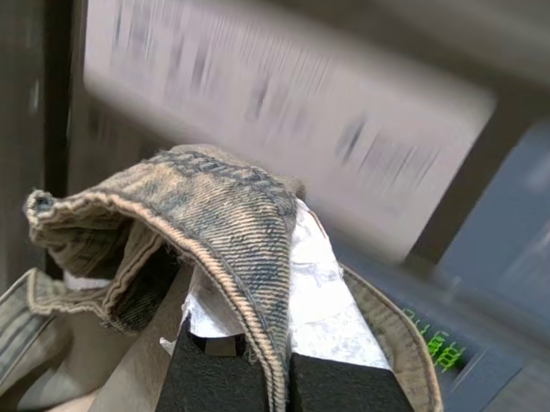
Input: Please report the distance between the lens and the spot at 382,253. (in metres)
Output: 0.291 m, roughly.
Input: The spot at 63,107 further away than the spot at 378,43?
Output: Yes.
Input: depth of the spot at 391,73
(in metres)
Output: It's about 0.254 m away.
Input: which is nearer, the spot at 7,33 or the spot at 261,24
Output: The spot at 261,24 is closest.
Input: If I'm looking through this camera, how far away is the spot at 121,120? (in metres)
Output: The depth is 0.363 m.
